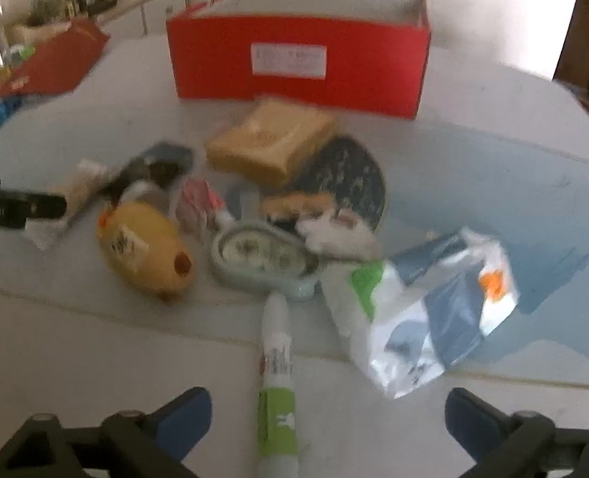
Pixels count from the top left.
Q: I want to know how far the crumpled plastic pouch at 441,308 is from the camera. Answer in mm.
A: Approx. 194 millimetres.
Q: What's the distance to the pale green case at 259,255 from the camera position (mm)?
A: Approx. 271 millimetres.
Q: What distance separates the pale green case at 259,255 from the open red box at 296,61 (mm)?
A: Approx. 232 millimetres.
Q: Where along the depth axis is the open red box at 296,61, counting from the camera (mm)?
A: Approx. 391 millimetres.
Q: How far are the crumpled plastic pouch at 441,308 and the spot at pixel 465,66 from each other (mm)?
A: Approx. 529 millimetres.
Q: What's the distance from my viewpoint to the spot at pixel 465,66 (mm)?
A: Approx. 565 millimetres.
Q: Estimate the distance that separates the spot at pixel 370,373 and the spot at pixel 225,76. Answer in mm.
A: Approx. 370 millimetres.
